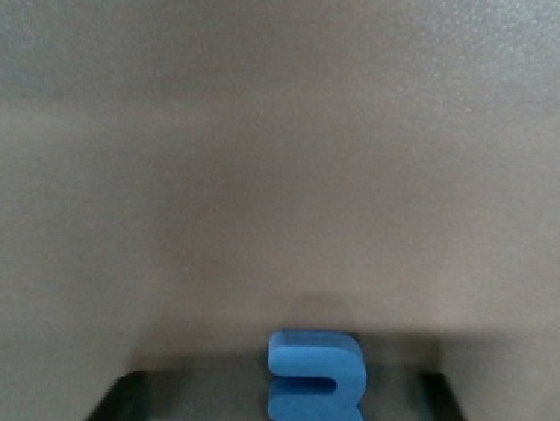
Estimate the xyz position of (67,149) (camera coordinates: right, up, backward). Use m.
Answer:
(-0.048, 0.014, -0.135)

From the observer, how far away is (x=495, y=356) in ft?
0.48

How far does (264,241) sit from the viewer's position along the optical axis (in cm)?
14.0

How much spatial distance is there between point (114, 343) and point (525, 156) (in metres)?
0.11

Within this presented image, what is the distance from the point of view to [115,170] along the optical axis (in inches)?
5.34

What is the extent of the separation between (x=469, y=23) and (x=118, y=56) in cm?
7.5

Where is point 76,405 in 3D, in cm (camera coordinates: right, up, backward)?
(-5.3, -5.1, -15.9)

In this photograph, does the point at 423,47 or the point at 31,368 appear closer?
the point at 423,47

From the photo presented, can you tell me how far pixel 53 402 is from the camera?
0.16 m

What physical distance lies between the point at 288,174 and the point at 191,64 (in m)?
0.03

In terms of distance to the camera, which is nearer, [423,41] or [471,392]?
[423,41]

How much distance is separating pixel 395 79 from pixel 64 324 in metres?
0.10

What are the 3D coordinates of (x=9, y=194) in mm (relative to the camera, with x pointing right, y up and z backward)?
(-62, 4, -139)

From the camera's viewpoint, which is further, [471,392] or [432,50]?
[471,392]

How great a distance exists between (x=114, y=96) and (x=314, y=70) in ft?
0.14

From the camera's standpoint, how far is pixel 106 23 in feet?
0.41

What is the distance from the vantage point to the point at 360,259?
14.0cm

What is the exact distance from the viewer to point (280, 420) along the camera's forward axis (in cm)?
14.8

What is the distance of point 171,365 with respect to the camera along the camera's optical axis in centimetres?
15.3

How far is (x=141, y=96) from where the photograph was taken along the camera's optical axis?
0.13 m

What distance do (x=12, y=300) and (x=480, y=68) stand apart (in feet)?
0.41
